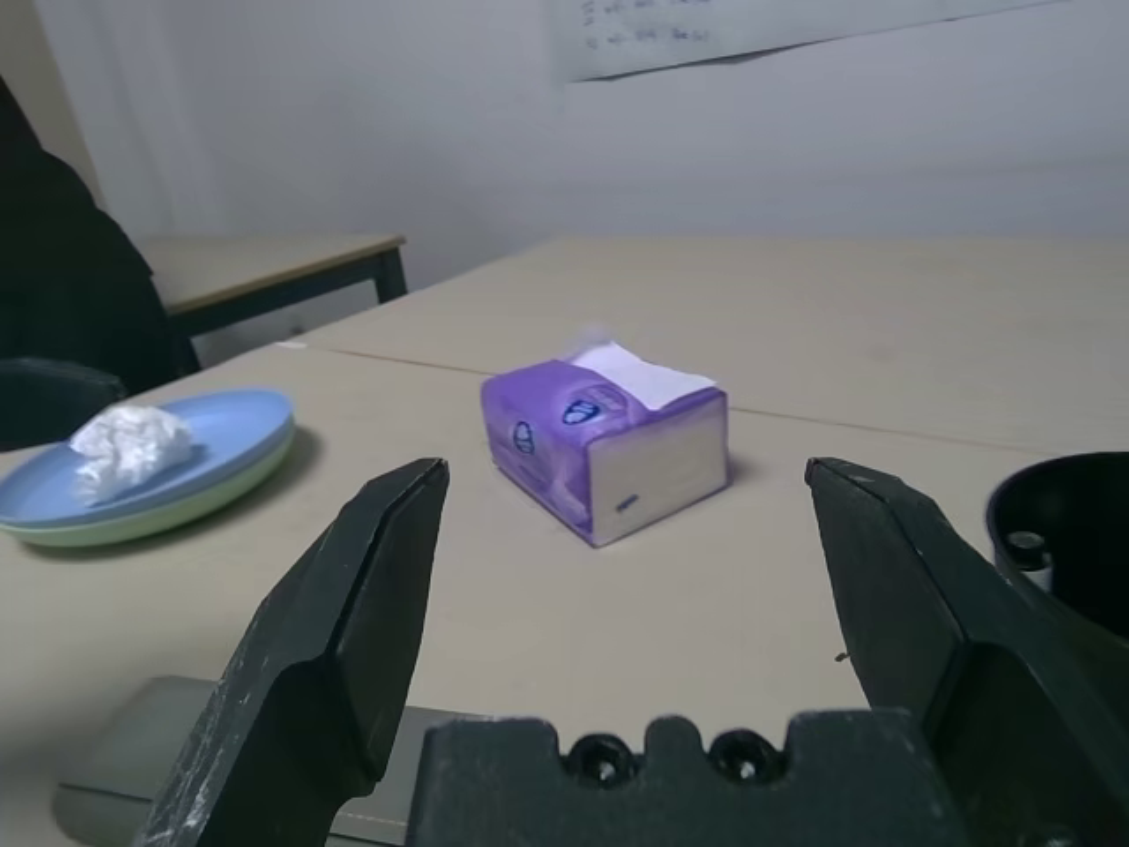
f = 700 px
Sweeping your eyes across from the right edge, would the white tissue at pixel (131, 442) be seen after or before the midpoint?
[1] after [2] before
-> 1
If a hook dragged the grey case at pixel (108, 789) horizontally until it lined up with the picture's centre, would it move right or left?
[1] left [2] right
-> 2
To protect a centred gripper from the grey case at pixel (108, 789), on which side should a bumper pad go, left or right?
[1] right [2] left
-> 2
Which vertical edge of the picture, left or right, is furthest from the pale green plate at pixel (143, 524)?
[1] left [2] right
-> 2
